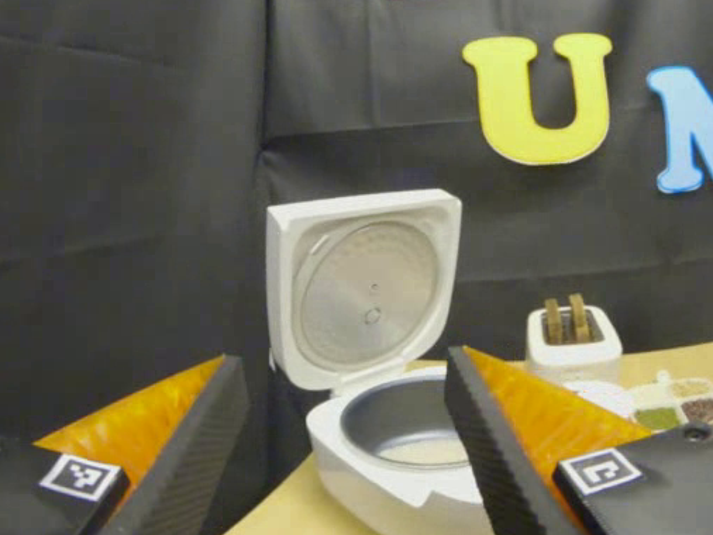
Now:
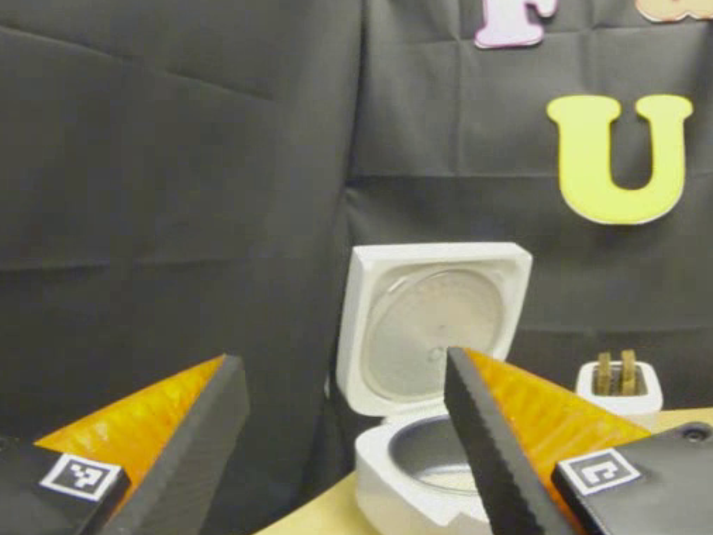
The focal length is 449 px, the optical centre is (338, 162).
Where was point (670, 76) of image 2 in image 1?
[586, 16]
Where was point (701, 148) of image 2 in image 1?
[623, 84]
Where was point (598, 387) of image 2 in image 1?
[550, 336]
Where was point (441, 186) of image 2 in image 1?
[359, 141]
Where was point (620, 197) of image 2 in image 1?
[545, 137]
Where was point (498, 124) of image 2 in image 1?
[412, 72]
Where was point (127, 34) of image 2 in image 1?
[20, 12]
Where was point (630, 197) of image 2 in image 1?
[555, 137]
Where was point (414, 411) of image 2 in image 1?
[359, 381]
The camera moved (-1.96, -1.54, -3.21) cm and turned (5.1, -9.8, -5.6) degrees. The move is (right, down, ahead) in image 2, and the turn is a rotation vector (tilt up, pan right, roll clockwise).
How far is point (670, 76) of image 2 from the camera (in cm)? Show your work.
In image 1: (586, 16)
Lens distortion: too large to triangulate
Depth ≈ 82.5 cm
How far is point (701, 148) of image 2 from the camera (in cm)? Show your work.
In image 1: (623, 84)
Lens distortion: too large to triangulate
Depth ≈ 75.9 cm
